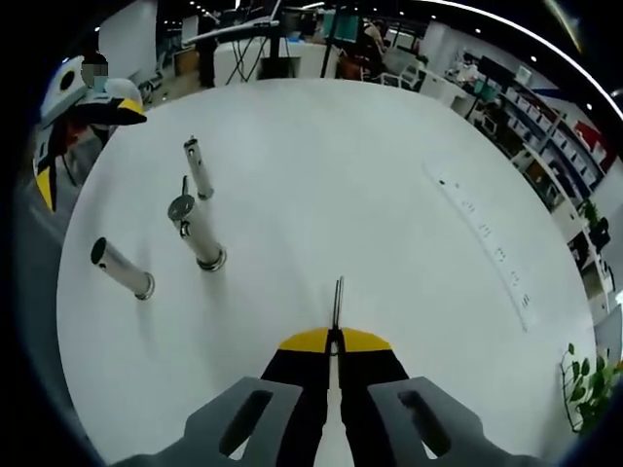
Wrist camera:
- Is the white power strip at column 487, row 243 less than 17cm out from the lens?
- No
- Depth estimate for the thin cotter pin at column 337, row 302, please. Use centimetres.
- Its depth is about 15.3cm.
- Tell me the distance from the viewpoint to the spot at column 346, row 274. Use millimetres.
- Maybe 168mm.
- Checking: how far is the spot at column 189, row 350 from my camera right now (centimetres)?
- About 11.1cm from the camera.
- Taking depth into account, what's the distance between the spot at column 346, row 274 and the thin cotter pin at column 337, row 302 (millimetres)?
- Approximately 25mm.
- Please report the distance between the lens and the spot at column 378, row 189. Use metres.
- Maybe 0.232m.
